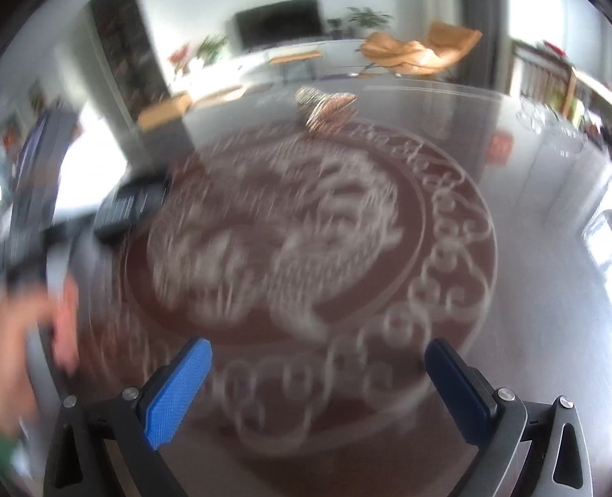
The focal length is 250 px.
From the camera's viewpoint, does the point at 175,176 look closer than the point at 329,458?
No

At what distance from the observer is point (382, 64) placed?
4.616ft

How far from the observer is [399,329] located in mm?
126

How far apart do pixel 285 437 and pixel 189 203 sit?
0.707 ft

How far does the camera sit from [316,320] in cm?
13.7

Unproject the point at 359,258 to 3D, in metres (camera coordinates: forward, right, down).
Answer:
(0.159, 0.034, 0.006)

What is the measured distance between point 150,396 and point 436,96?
50.5cm

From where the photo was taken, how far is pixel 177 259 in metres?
0.184

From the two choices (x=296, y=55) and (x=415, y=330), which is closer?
(x=415, y=330)

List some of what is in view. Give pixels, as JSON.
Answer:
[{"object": "television wall", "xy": [197, 7]}]

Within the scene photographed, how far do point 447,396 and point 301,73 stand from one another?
2773 millimetres

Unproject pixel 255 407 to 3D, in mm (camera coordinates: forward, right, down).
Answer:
(111, -27, 81)

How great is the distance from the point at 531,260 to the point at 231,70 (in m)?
2.987

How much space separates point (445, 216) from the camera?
0.171 m

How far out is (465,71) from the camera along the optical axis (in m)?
1.632

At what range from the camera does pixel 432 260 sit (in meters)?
0.149

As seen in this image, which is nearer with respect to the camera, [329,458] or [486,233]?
[329,458]

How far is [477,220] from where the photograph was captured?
0.164 meters
